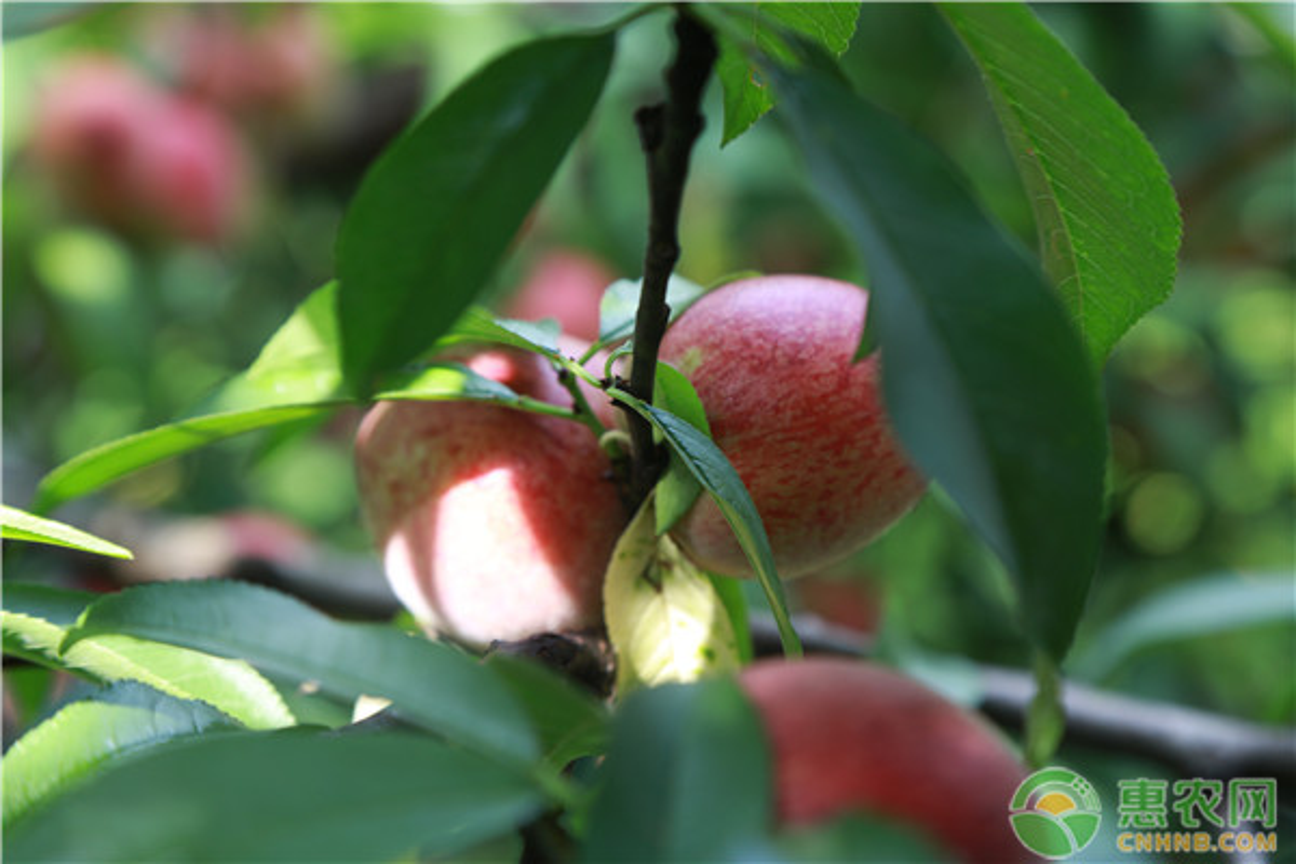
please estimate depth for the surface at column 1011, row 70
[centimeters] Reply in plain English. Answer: The surface at column 1011, row 70 appears at a camera distance of 41 centimeters.
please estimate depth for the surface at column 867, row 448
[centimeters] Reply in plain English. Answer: The surface at column 867, row 448 appears at a camera distance of 45 centimeters.
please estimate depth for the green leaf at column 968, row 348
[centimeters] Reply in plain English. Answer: The green leaf at column 968, row 348 appears at a camera distance of 33 centimeters.
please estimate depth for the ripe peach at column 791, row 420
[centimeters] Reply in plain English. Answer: The ripe peach at column 791, row 420 appears at a camera distance of 45 centimeters.
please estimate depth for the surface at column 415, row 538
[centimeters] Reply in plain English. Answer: The surface at column 415, row 538 appears at a camera distance of 50 centimeters.
